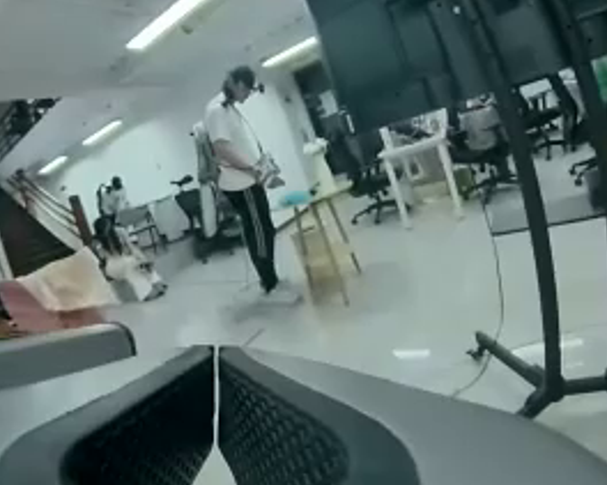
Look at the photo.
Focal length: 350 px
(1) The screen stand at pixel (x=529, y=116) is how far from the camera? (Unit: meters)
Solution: Close to 3.719 meters.
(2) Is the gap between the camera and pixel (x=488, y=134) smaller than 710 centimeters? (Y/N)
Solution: Y
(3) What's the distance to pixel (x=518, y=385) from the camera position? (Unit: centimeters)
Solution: 120.6 centimeters.
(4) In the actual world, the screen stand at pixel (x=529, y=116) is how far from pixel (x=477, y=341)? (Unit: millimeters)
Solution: Best guess: 3537 millimeters.
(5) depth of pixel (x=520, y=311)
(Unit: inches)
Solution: Depth: 63.0 inches.
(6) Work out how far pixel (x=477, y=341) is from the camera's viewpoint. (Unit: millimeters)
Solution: Looks like 1402 millimeters.
